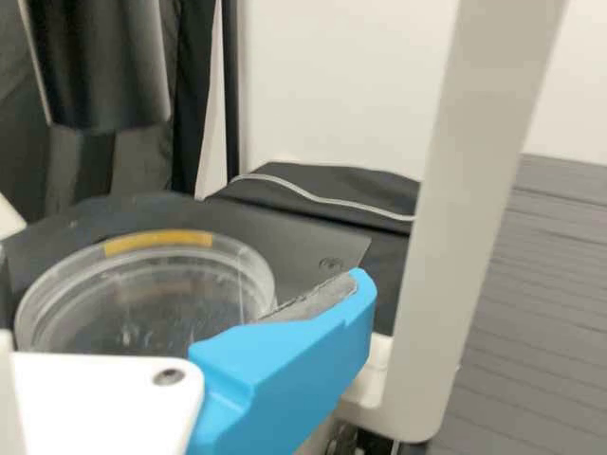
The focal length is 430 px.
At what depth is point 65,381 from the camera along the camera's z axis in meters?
0.062

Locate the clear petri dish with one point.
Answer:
(142, 294)
